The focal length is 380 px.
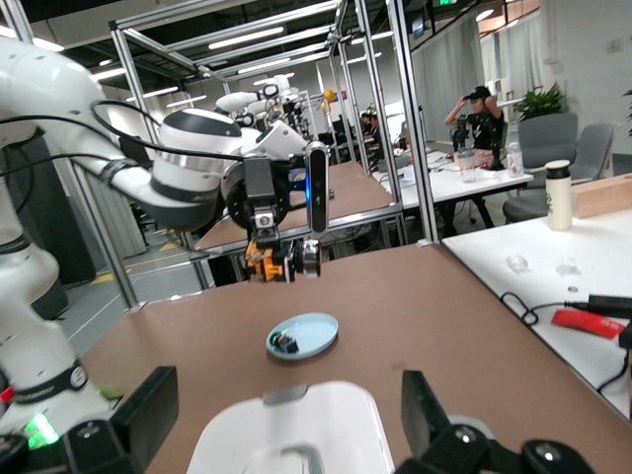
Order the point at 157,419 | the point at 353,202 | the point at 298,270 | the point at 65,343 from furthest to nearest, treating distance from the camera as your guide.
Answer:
the point at 353,202, the point at 65,343, the point at 298,270, the point at 157,419

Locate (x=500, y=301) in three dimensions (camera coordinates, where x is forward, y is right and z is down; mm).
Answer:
(928, 443, 154)

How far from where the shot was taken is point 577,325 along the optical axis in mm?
772

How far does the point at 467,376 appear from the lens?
0.71 metres

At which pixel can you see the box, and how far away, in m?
(296,434), 0.467 m

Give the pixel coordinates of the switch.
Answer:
(279,261)

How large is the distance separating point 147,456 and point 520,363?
748mm

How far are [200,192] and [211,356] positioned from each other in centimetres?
62.2

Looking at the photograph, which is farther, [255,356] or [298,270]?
[255,356]

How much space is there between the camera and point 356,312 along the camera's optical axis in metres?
1.03

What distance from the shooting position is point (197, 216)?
1.703ft

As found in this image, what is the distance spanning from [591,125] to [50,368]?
290.5 cm

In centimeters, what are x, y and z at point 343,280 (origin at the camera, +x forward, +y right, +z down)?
(125.8, 8.1, 13.9)

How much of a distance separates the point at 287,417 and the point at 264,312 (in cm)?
67.8

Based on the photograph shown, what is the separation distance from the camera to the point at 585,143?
236.8 cm

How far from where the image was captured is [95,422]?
110 millimetres

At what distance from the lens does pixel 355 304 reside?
108.2 cm

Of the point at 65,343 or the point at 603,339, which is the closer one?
the point at 603,339

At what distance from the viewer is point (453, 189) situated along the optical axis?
2.17 metres
